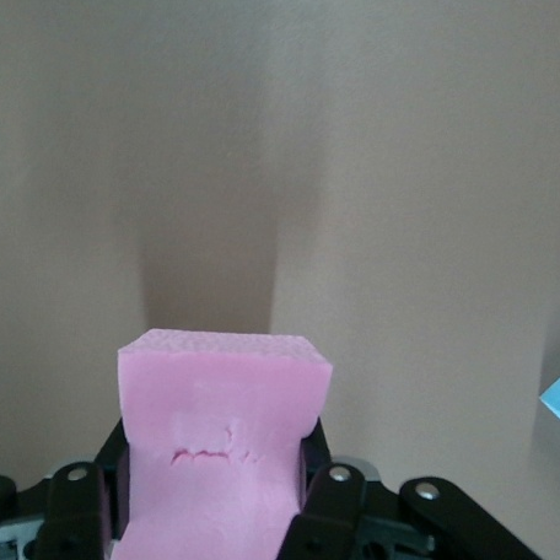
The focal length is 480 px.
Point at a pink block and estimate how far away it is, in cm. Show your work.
Pixel: (220, 407)
Edge pixels: (130, 444), (299, 448)
Span in pixels = sqrt((299 - 130)^2 + (448 - 444)^2) = 169 px
Real span ≈ 4.9 cm
Distance = focal length * real span / span in pixels = 480 * 4.9 / 169 = 13.9 cm
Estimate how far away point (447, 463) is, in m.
0.266
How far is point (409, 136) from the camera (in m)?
0.238
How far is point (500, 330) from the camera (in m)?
0.255
